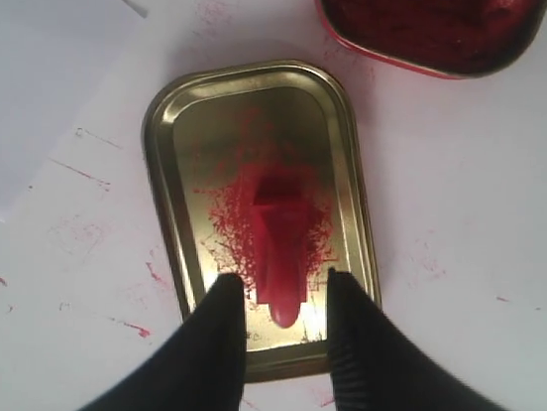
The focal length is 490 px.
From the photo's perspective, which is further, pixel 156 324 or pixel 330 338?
pixel 156 324

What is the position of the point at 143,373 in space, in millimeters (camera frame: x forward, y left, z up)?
(77, 20, -25)

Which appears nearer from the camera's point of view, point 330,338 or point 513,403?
point 330,338

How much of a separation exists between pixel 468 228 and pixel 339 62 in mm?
89

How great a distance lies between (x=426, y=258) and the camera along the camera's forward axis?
21.4cm

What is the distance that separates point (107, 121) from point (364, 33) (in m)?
0.108

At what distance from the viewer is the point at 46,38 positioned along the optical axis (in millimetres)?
192

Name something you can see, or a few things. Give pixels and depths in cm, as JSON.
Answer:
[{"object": "gold tin lid", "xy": [161, 160], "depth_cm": 20.0}, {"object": "red stamp", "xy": [281, 248], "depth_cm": 18.0}, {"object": "red tin", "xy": [428, 10], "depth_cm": 17.9}]

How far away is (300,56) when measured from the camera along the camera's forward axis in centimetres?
19.3

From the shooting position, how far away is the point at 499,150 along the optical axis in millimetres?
201

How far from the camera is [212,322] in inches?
3.61

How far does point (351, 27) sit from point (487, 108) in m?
0.067

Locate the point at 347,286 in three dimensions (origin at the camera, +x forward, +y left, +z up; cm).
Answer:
(10.7, -1.6, -1.7)

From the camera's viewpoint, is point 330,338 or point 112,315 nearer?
point 330,338

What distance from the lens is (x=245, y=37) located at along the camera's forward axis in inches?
7.52

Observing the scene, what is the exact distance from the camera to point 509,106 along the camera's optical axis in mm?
196

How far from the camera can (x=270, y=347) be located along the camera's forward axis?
0.731ft

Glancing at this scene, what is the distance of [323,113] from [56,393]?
0.580 feet
